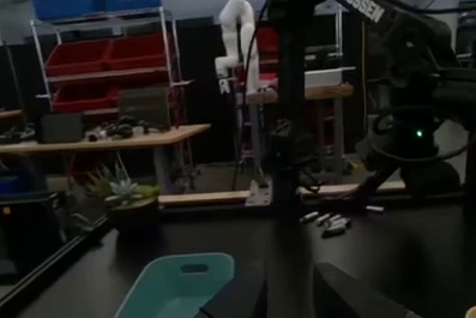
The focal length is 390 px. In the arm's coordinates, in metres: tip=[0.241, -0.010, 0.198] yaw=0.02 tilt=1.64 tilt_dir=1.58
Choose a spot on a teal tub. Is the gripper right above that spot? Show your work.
Teal tub: at (182, 280)
Spot straight below the gripper: below the image
Error right in the image: about -0.108 m
Error up in the image: about 0.345 m
Image right, in the arm's axes = (cos(yaw), sin(yaw)) = (cos(0.02), sin(0.02)) = (1.000, 0.020)
Image up, in the arm's axes = (-sin(yaw), cos(yaw)) = (-0.020, 1.000)
Move = error right * image right + error up * image up = -0.108 * (1.000, 0.020) + 0.345 * (-0.020, 1.000) = (-0.115, 0.343) m
New position = tip + move = (0.241, -0.010) + (-0.115, 0.343) = (0.126, 0.333) m
Length of the move = sqrt((-0.115)^2 + 0.343^2) = 0.362 m
Lined up (within 0.02 m)? 0.362 >= 0.02, so no
